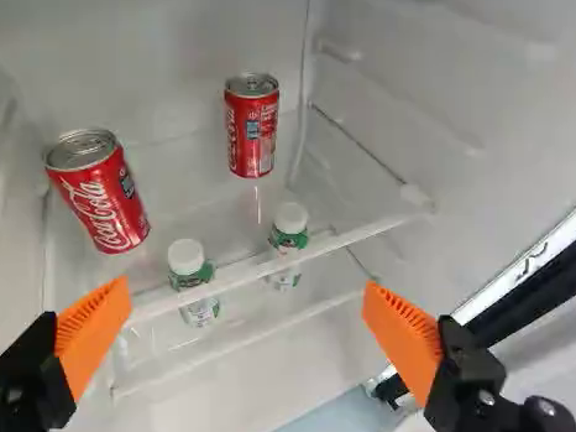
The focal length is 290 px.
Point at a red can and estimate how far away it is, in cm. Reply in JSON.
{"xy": [87, 168], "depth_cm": 21.0}
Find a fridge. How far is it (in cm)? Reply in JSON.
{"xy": [448, 53], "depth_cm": 26.0}
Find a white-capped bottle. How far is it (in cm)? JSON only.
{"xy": [192, 270], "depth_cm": 32.0}
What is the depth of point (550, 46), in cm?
19.4
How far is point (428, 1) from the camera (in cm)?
26.0
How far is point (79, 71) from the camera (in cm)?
33.3
